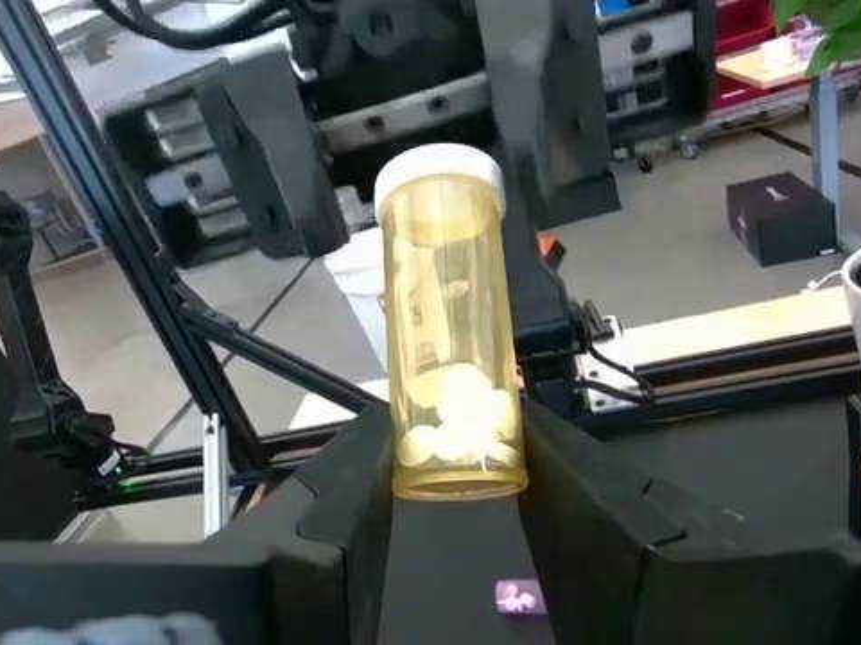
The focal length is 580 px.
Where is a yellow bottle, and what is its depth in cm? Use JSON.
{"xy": [443, 323], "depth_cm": 10.1}
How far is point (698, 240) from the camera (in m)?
2.811
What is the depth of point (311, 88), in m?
0.177
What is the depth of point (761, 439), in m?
0.498
